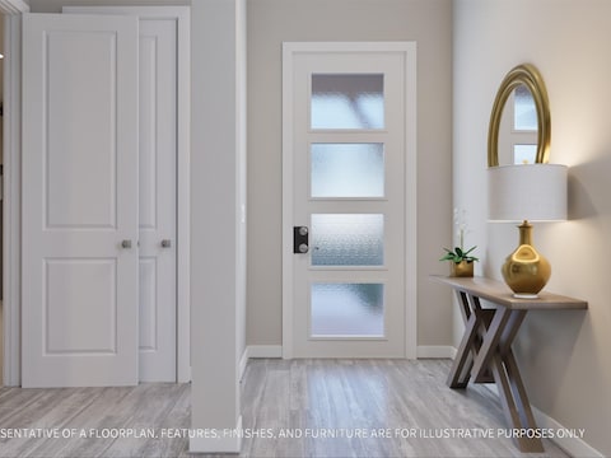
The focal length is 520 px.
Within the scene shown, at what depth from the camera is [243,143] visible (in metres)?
3.71

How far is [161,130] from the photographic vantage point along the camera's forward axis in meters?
3.27

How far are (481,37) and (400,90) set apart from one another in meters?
0.75

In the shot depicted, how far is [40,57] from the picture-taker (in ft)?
10.3

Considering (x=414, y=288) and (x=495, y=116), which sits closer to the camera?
(x=495, y=116)

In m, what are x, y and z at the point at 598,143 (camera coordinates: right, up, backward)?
(1.19, 0.35, -2.15)

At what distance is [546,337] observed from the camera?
2.55 m

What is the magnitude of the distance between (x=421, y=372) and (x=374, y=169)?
1519 mm

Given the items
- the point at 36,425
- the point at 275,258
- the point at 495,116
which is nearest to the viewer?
the point at 36,425

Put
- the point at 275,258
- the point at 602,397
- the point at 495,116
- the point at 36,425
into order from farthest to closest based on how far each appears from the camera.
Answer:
1. the point at 275,258
2. the point at 495,116
3. the point at 36,425
4. the point at 602,397

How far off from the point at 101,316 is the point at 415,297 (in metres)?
2.24

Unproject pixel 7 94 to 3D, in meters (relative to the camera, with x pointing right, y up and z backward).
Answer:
(-1.87, 0.84, -3.16)

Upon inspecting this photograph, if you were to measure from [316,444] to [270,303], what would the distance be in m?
1.64

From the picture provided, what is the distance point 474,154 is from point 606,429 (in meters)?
1.90

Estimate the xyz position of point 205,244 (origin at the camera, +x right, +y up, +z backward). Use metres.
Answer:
(-0.44, -0.07, -2.23)

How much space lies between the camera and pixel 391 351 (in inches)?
155

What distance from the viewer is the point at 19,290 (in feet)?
10.4

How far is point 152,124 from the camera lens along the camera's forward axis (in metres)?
3.27

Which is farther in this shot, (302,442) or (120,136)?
(120,136)

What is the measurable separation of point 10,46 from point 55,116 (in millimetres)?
528

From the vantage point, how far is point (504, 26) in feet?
9.95

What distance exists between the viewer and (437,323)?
395 centimetres

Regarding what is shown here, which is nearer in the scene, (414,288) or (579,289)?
(579,289)
